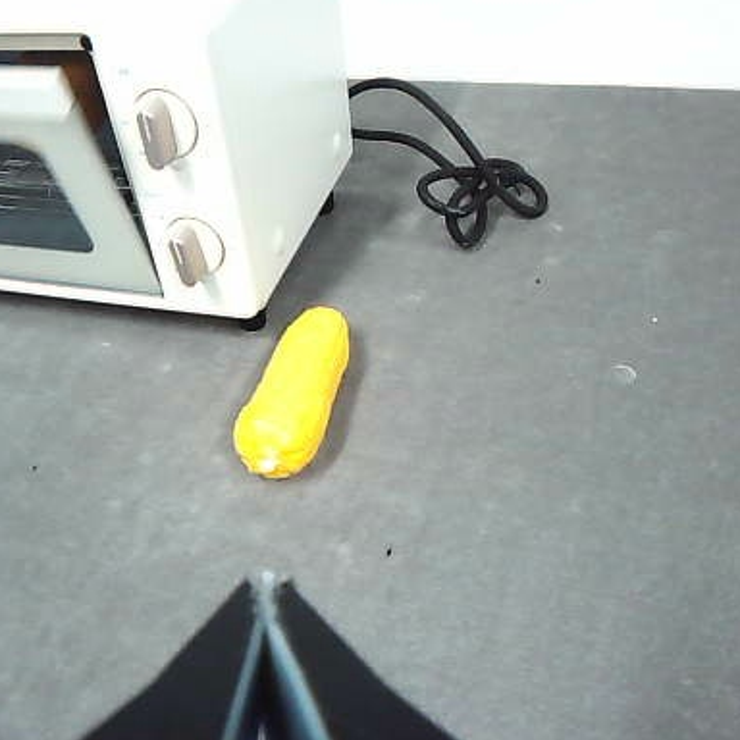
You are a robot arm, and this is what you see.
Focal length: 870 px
[request] Please tell me the depth of the table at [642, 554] as seen from the camera.
[reply] ~406mm
[request] How wide is the yellow corn cob where the fingers would close on it?
[reply] ~44mm
[request] Checking: how far is the yellow corn cob from my camera right now?
[reply] ~466mm
